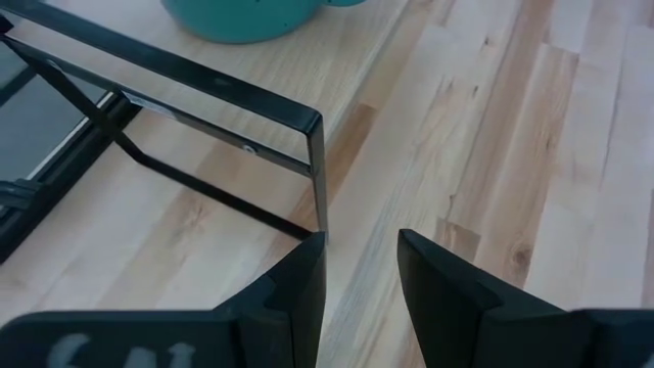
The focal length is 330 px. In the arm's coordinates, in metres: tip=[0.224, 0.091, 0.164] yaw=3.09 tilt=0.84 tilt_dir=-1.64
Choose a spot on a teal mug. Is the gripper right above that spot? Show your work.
Teal mug: pixel (228, 20)
Going straight down, the gripper lands at: (341, 314)
Error right in the image: about -0.061 m
Error up in the image: about 0.119 m
Image right, in the arm's axes = (cos(yaw), sin(yaw)) = (cos(3.09), sin(3.09)) = (-0.999, 0.052)
Image up, in the arm's axes = (-sin(yaw), cos(yaw)) = (-0.052, -0.999)
Move = error right * image right + error up * image up = -0.061 * (-0.999, 0.052) + 0.119 * (-0.052, -0.999) = (0.055, -0.122) m
Target = tip + move = (0.224, 0.091) + (0.055, -0.122) = (0.279, -0.031) m
Distance to move = sqrt(0.055^2 + (-0.122)^2) = 0.134 m
Lined up (within 0.02 m)? 0.134 >= 0.02, so no
